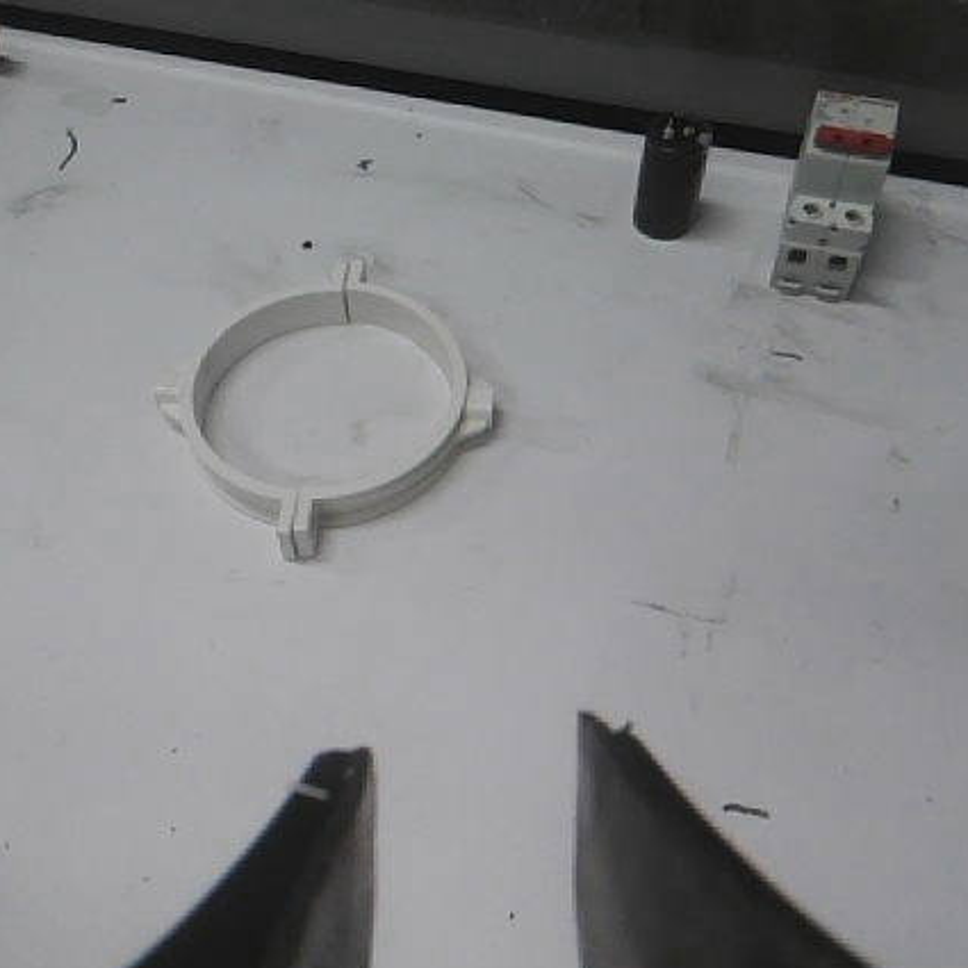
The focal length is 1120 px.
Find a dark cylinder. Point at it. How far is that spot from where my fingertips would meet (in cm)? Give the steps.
Where the fingertips would meet: pixel (489, 828), depth ≈ 11.7 cm
Dark cylinder: pixel (677, 142), depth ≈ 50.9 cm
Forward = object depth − fingertip depth = 50.9 − 11.7 = 39.2 cm
Right of the fingertips ≈ 9.5 cm
Down from the fingertips ≈ -20.3 cm
Total distance = √(forward² + right² + down²) = √(39.2² + 9.5² + (-20.3)²) = 45.2 cm
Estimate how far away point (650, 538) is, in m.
0.45
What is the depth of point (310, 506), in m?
0.44
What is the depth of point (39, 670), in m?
0.42
